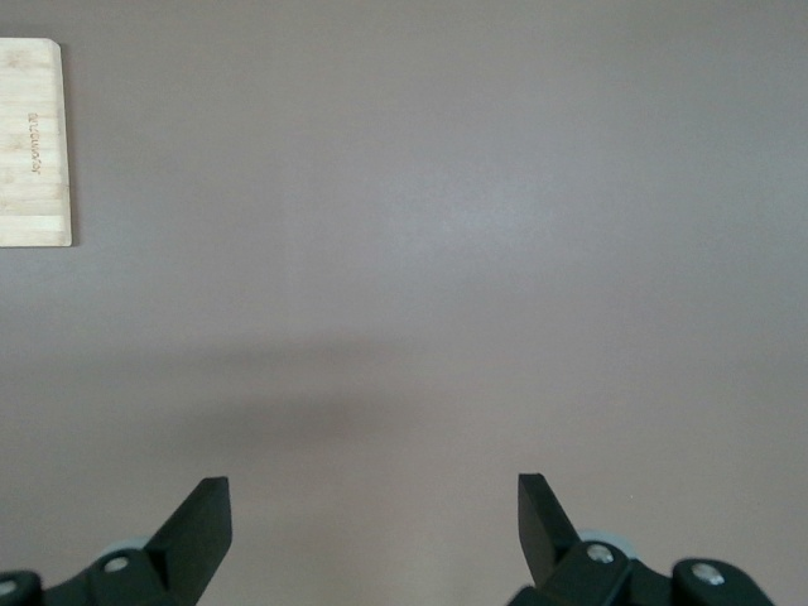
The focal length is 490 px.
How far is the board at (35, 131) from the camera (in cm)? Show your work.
Physical size ~ 24.1 cm
Edge pixels: (35, 39), (35, 245)
Size in pixels = 245 - 39 = 206 px
Depth = focal length * physical size / size in pixels = 490 * 24.1 / 206 = 57.3 cm
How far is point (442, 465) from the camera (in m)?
0.630
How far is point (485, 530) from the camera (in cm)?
63.8
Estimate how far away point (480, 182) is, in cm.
60.5
